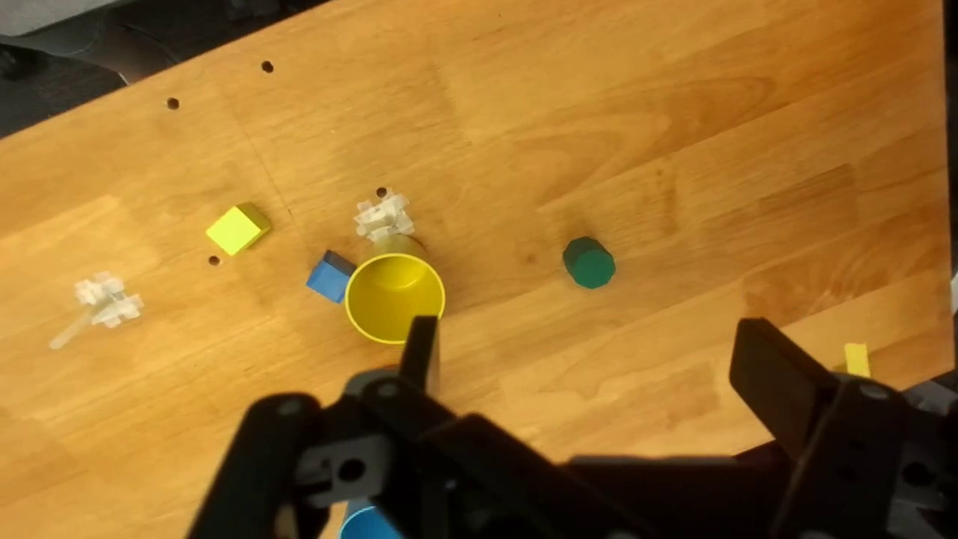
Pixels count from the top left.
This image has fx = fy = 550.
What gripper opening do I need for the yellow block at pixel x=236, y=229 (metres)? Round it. 0.04 metres.
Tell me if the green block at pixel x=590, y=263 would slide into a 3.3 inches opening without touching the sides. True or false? True.
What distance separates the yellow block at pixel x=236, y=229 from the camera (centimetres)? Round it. 45 centimetres.
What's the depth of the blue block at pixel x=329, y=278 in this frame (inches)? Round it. 19 inches.
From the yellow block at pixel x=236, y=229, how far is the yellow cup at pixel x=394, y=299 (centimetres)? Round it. 14 centimetres.
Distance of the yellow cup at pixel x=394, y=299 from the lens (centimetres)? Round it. 50 centimetres.
